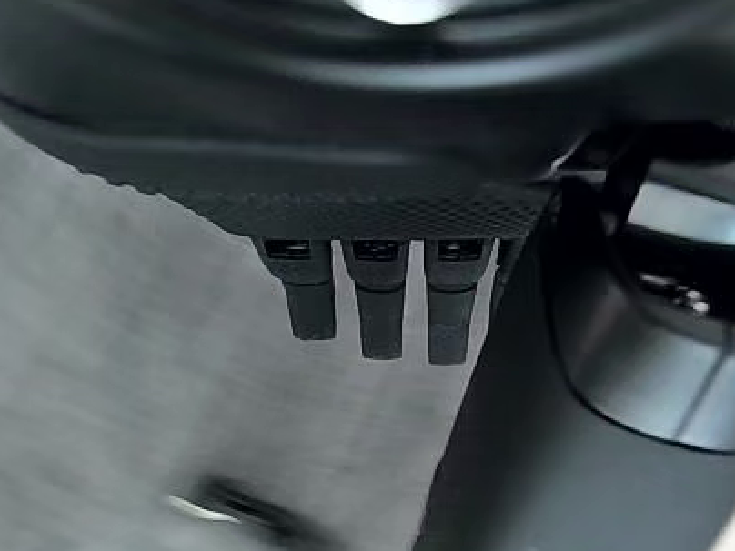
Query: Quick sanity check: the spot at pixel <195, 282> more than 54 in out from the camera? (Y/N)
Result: N
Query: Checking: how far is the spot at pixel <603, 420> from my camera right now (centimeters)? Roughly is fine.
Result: 6 cm
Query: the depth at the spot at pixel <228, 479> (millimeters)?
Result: 543 mm
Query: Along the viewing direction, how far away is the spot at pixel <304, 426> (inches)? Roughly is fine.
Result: 22 in
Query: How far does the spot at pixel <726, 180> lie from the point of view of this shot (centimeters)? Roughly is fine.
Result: 5 cm
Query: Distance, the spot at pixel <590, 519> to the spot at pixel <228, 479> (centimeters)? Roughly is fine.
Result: 54 cm
